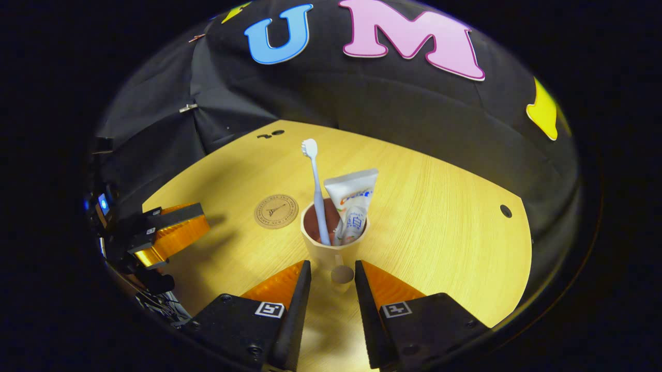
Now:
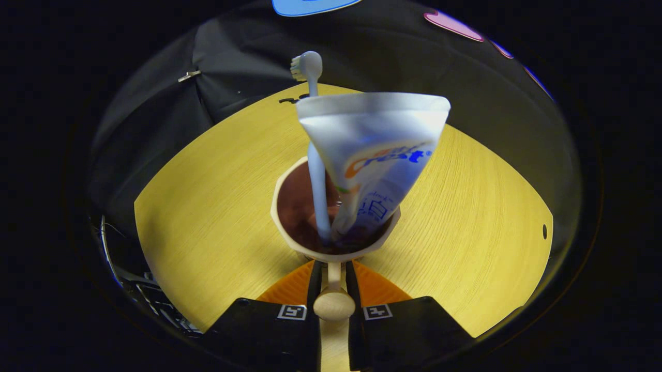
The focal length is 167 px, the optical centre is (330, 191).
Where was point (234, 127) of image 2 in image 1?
[224, 155]
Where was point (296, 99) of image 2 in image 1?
[269, 135]
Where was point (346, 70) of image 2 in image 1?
[304, 110]
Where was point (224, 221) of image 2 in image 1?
[213, 208]
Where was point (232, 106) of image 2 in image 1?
[223, 139]
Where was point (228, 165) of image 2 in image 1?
[219, 178]
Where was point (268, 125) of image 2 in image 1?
[247, 154]
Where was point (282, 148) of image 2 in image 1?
[253, 168]
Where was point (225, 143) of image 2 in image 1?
[217, 165]
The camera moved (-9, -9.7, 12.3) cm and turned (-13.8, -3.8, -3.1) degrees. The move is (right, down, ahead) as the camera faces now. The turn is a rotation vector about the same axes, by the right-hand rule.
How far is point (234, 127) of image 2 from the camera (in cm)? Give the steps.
In image 1: (224, 155)
Lens distortion: too large to triangulate
Estimated depth: about 35.2 cm
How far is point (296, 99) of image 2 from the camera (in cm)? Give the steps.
In image 1: (269, 135)
Lens distortion: too large to triangulate
Estimated depth: about 41.8 cm
